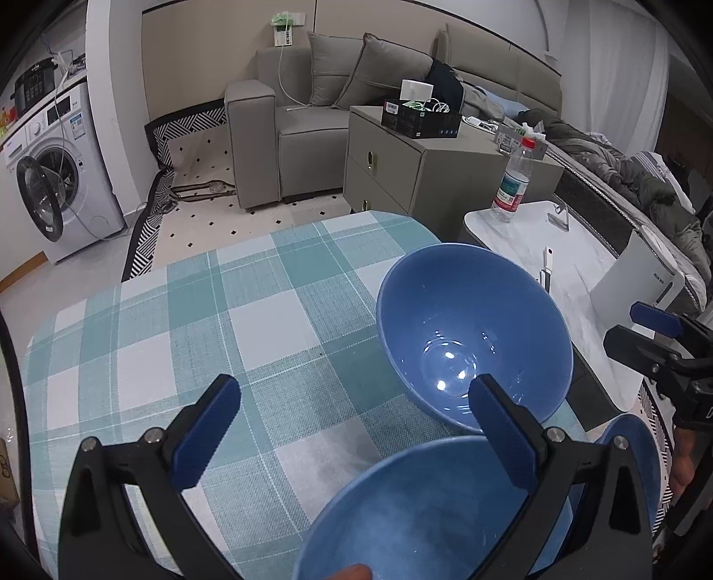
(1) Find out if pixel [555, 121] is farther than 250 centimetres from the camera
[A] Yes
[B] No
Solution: B
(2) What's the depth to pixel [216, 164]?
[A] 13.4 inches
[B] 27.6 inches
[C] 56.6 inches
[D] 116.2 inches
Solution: C
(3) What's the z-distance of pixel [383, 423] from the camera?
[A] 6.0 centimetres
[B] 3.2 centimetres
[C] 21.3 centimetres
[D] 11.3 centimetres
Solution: C
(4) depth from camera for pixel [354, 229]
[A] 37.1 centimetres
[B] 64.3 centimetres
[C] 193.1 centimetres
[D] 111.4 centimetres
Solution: A
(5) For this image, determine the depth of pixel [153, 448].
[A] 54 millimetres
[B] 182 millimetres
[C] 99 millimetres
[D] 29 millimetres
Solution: A
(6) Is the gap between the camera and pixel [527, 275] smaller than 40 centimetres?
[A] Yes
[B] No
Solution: A
